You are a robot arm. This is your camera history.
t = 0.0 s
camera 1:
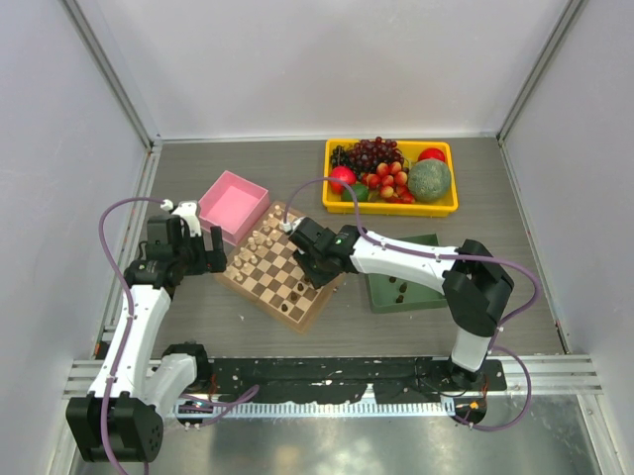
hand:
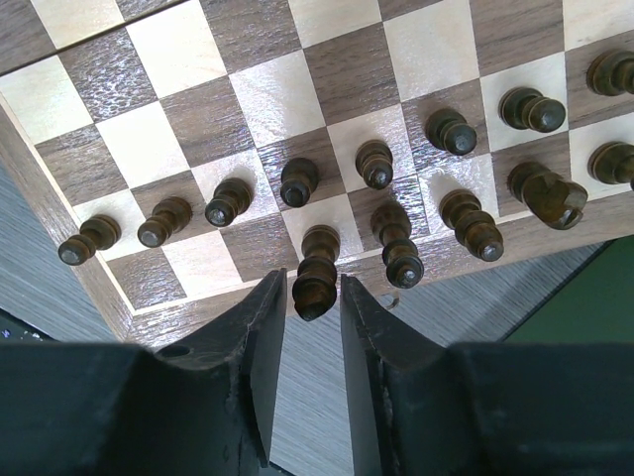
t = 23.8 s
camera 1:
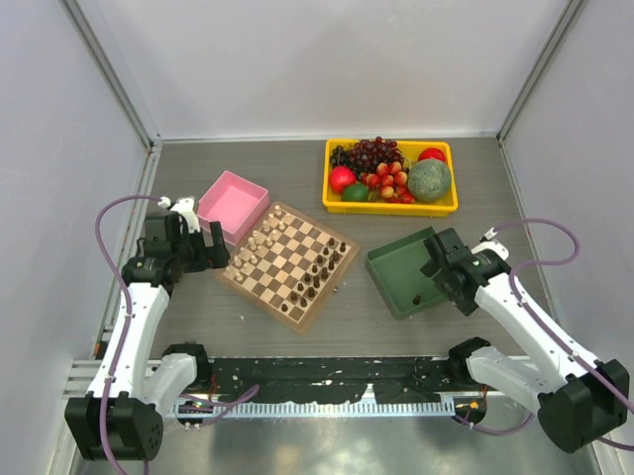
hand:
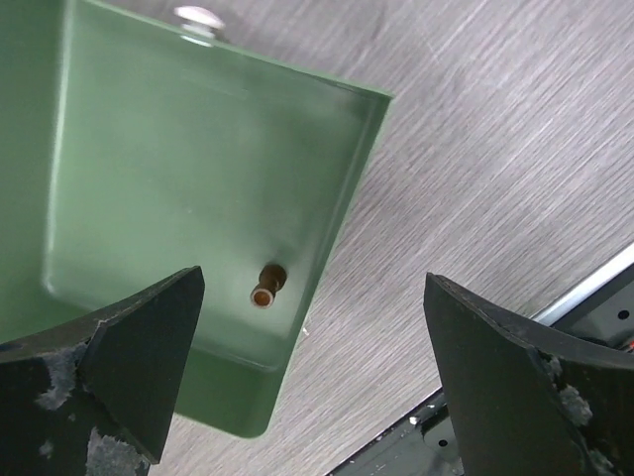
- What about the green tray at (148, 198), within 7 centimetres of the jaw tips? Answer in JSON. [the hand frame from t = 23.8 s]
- {"result": false}
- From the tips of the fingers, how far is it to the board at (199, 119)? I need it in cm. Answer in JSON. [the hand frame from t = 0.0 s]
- {"result_cm": 8.0}
